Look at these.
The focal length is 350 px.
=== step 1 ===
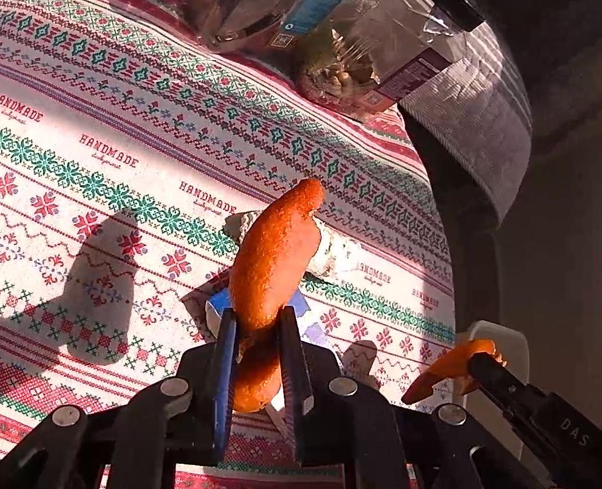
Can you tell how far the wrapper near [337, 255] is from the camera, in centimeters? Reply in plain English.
That's 23.2 cm.
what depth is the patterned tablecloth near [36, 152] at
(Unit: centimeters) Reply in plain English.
Estimated at 16.0 cm.
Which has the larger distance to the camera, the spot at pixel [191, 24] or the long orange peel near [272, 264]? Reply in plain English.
Probably the spot at pixel [191, 24].
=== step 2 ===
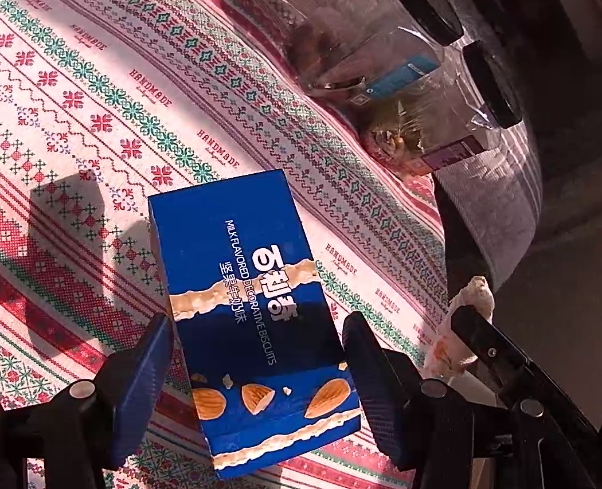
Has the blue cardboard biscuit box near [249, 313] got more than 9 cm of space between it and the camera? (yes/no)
Yes
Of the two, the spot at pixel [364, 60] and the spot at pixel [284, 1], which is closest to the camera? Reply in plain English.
Closer: the spot at pixel [364, 60]
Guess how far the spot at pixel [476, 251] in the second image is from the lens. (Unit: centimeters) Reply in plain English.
Around 57.6 cm.
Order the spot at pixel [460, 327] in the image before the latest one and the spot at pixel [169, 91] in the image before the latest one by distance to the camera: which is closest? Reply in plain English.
It looks like the spot at pixel [169, 91] in the image before the latest one is nearer.
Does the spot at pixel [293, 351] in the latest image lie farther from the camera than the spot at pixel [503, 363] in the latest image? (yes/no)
No
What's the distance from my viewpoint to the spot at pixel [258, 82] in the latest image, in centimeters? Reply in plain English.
It's 29.3 cm away.
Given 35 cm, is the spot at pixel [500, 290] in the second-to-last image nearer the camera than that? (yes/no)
No
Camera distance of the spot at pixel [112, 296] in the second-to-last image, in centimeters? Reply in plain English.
I'd say 17.1 cm.
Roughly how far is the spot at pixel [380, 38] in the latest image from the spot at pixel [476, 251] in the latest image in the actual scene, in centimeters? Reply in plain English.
That's roughly 43.9 cm.
